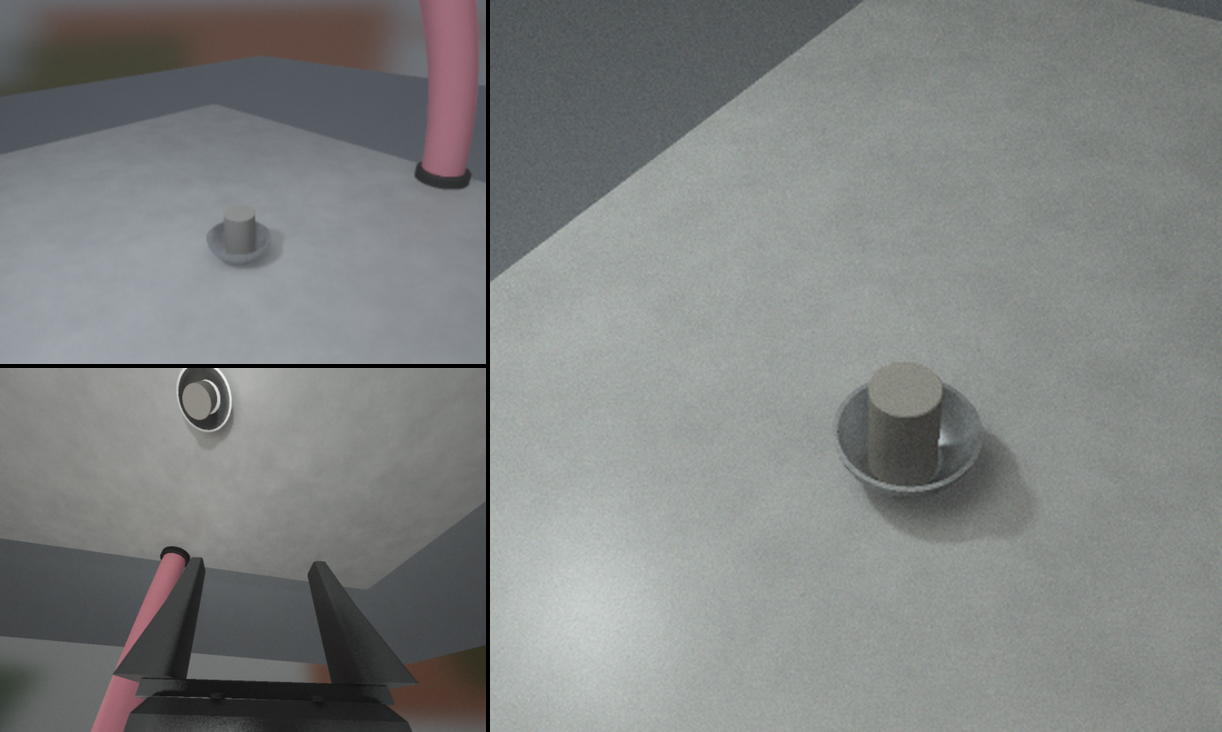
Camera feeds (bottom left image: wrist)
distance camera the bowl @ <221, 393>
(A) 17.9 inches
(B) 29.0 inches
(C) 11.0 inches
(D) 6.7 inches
C
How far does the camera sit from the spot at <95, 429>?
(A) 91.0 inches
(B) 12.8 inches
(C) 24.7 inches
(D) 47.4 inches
B
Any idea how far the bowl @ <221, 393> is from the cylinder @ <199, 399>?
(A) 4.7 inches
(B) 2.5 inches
B
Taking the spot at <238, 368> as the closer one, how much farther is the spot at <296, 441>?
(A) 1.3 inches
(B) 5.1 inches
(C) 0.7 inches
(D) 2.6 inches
D
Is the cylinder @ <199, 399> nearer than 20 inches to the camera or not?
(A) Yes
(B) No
A
